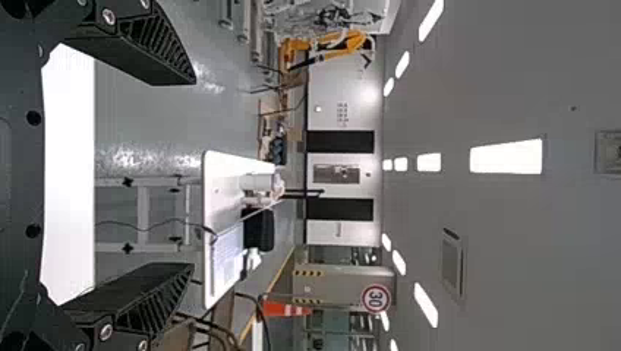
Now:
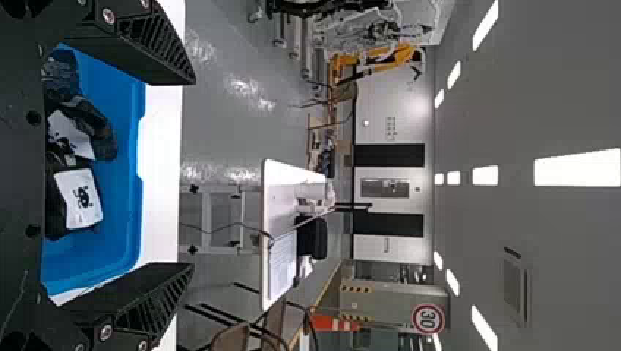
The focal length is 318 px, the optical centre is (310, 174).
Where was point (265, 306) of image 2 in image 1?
[209, 303]
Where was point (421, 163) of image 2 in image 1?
[370, 149]
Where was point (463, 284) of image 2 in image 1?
[408, 264]
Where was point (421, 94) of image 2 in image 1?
[371, 81]
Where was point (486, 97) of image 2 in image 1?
[431, 87]
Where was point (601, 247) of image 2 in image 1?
[523, 228]
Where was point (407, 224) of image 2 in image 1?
[358, 208]
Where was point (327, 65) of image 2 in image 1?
[278, 49]
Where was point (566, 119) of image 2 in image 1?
[498, 111]
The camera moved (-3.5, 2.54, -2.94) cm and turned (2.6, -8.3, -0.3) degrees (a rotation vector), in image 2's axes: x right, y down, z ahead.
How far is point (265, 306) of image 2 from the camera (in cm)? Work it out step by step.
Same point in image 1: (209, 303)
Lens distortion: small
Without the rotation = (209, 303) rotated by (-2.6, 8.3, 0.3) degrees = (256, 315)
Disparity in x = 256 − 265 = -9 px, too small to triangulate
Estimated depth ≈ 123.8 cm
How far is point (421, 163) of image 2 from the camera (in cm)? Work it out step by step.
Same point in image 1: (370, 149)
Lens distortion: small
Without the rotation = (370, 149) rotated by (-2.6, 8.3, 0.3) degrees = (419, 163)
Disparity in x = 419 − 421 = -2 px, too small to triangulate
Estimated depth ≈ 902.3 cm
